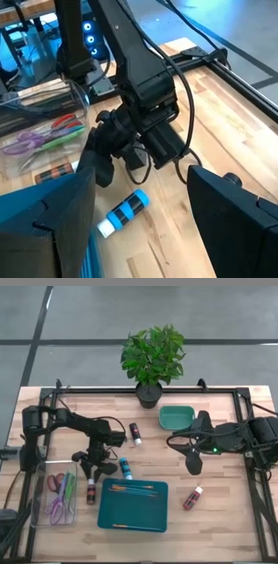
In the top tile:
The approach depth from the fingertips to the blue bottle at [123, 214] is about 25.7cm.
